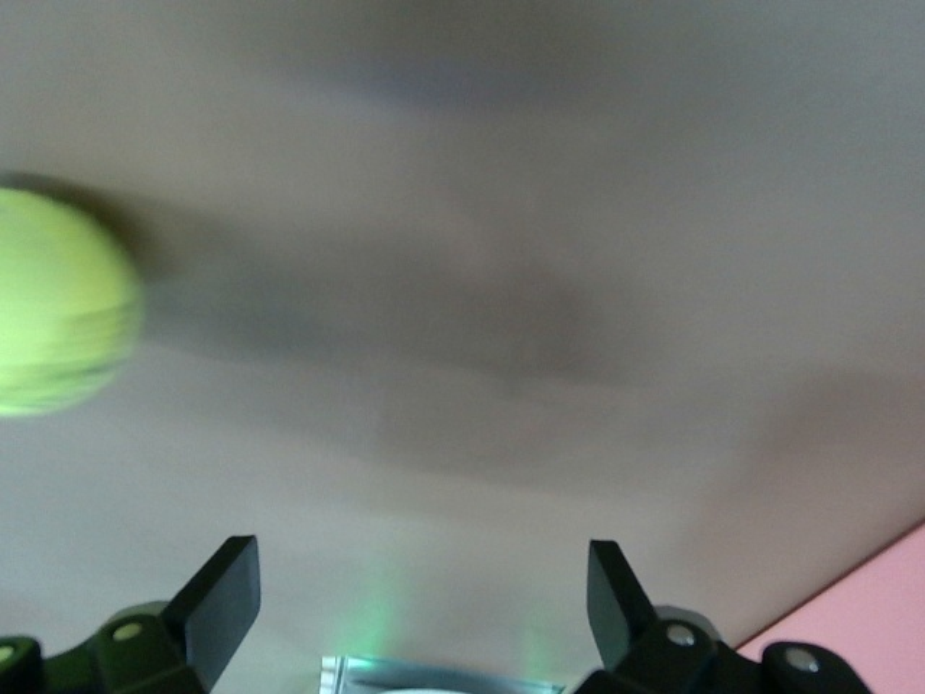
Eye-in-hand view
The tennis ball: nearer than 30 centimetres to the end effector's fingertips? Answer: yes
